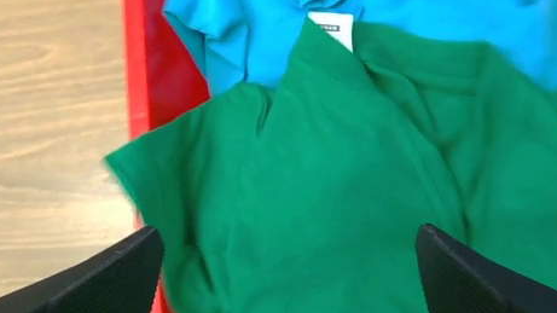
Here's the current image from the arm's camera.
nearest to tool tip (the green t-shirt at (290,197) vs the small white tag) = The green t-shirt.
